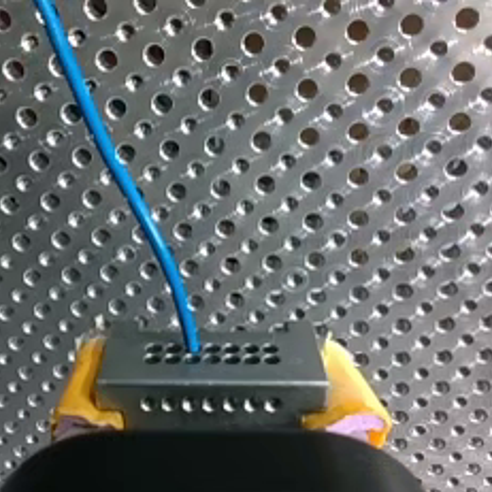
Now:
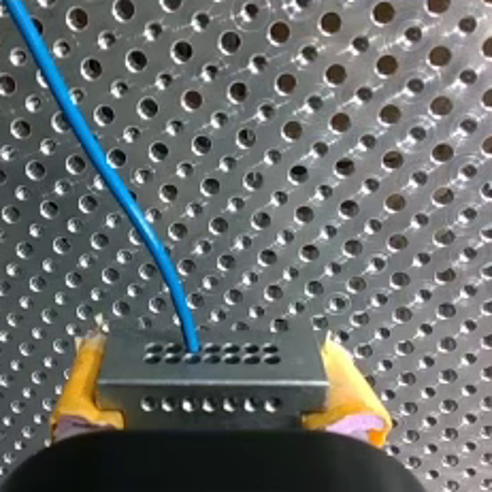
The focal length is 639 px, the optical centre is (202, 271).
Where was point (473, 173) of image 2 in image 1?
[439, 150]
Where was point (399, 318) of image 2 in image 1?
[356, 297]
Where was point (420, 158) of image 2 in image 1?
[387, 131]
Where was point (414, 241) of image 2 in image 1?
[375, 218]
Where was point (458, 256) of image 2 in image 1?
[419, 236]
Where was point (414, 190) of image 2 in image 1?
[378, 165]
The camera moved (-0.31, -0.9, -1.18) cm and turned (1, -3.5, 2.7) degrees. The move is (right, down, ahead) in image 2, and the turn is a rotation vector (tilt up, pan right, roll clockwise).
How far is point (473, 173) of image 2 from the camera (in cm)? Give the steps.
Match in image 1: (439, 150)
Lens distortion: small
Corrected for the turn = (439, 150) rotated by (-1, 3.5, -2.7) degrees = (478, 146)
Parallax in y = 146 - 173 = -27 px
Pixels from centre = 146 - 271 = -125 px
Depth = (focal length · move down - pixels from centre · move ahead) / parallax = (639 · (-0.9) - (-125) · (-1.18)) / (-27) = (-575.1 - 147.5) / (-27) = -722.6 / (-27) = 26.8 cm
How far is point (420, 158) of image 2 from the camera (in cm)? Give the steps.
Match in image 1: (387, 131)
Lens distortion: small
Corrected for the turn = (387, 131) rotated by (-1, 3.5, -2.7) degrees = (423, 130)
Parallax in y = 130 - 158 = -28 px
Pixels from centre = 130 - 271 = -141 px
Depth = (focal length · move down - pixels from centre · move ahead) / parallax = (639 · (-0.9) - (-141) · (-1.18)) / (-28) = (-575.1 - 166.38) / (-28) = -741.48 / (-28) = 26.5 cm
